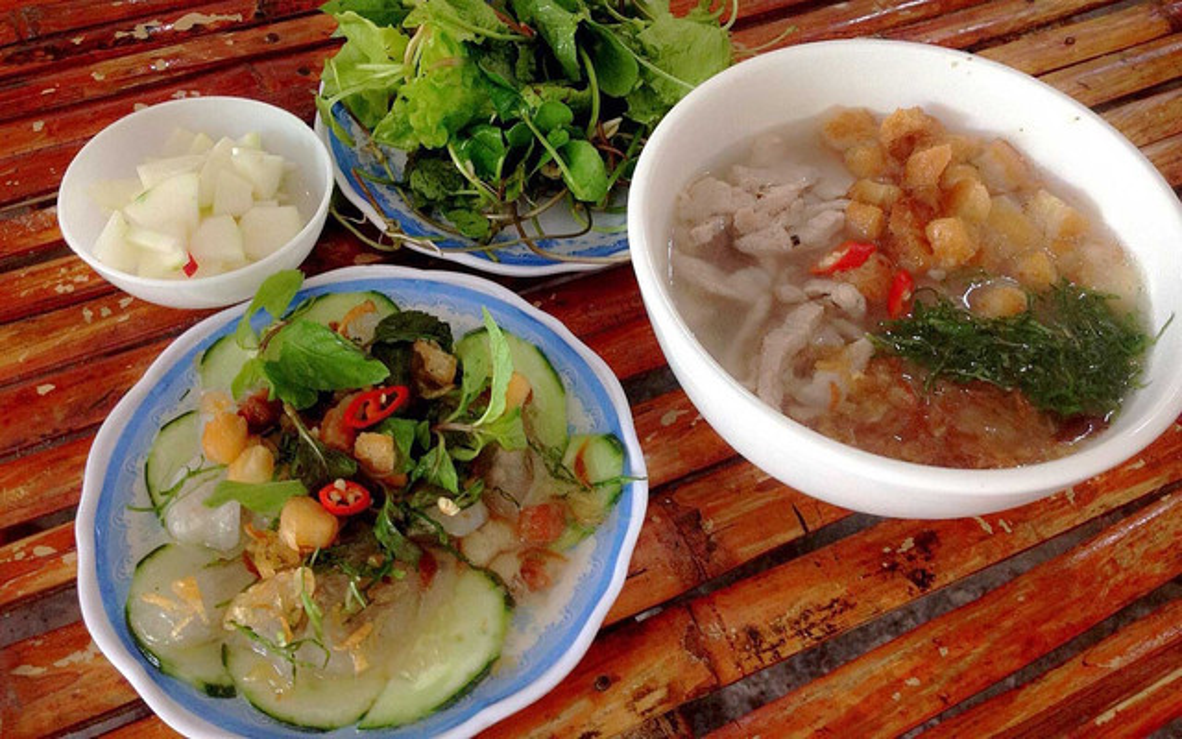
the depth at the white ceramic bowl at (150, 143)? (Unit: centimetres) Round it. 51 cm.
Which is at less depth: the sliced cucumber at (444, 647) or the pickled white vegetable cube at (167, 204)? The sliced cucumber.
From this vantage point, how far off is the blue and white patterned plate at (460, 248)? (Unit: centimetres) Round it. 48 cm.
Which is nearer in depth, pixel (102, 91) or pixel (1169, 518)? Pixel (1169, 518).
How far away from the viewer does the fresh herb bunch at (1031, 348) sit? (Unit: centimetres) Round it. 40 cm.
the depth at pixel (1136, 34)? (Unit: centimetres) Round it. 59 cm.
